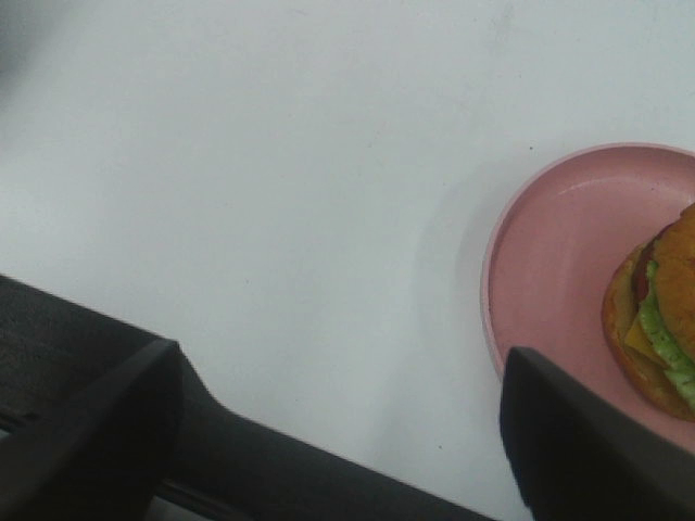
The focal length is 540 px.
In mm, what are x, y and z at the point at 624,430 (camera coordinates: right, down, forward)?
(44, 30, 87)

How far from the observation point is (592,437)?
0.087m

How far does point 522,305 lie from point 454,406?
7.3cm

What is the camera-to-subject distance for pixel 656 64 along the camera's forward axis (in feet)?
1.286

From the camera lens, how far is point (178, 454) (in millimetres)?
304

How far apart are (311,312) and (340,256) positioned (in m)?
0.039

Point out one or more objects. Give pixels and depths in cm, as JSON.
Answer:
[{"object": "round pink plate", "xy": [543, 250], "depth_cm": 33.9}, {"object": "burger", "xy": [665, 317], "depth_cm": 26.7}]

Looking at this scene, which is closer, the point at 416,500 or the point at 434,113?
the point at 416,500

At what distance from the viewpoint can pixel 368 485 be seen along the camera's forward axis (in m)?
0.301

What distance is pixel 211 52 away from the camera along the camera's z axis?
1.264 feet

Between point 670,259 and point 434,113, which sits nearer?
point 670,259

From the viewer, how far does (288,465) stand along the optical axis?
0.994 ft

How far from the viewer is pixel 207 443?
0.304 metres

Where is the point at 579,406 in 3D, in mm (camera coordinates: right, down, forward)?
(39, 28, 93)

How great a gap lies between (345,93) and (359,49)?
3.8 centimetres

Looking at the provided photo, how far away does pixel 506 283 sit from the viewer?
1.087 ft

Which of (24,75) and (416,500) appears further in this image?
(24,75)

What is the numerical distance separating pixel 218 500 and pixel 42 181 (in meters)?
0.227
